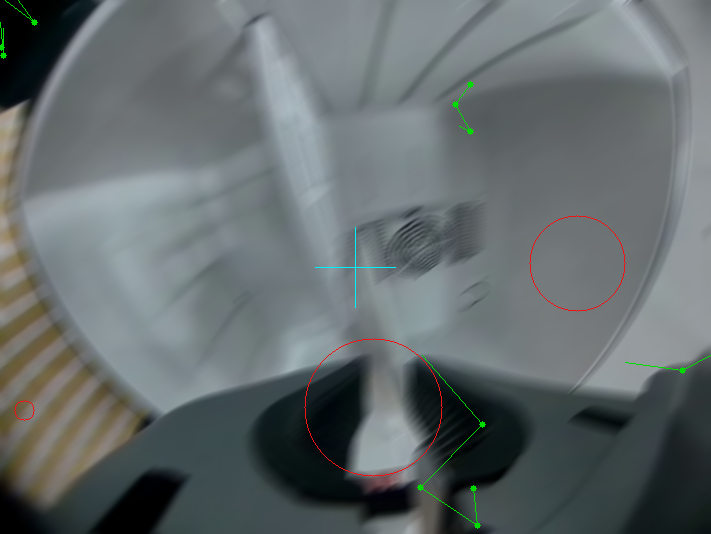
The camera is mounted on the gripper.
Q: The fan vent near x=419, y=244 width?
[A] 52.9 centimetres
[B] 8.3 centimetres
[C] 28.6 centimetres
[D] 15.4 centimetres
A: B
